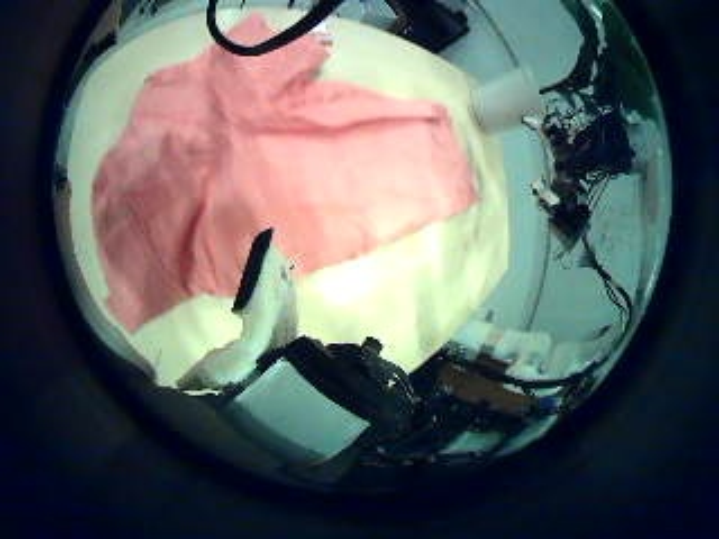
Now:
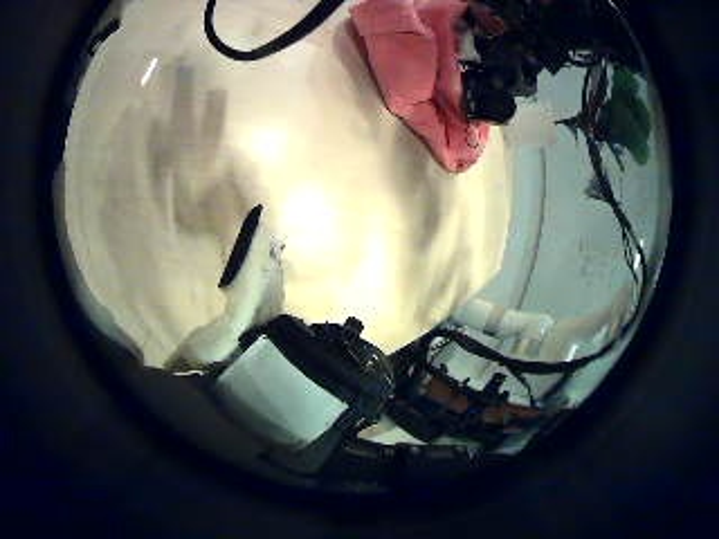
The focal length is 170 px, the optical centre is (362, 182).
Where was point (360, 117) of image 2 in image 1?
hidden
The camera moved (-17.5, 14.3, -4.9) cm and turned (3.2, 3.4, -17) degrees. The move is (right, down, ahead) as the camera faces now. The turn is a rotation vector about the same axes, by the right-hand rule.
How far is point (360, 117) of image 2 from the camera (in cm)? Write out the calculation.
Same point in image 1: hidden, so can't triangulate
Depth by eye ≈ 17.5 cm
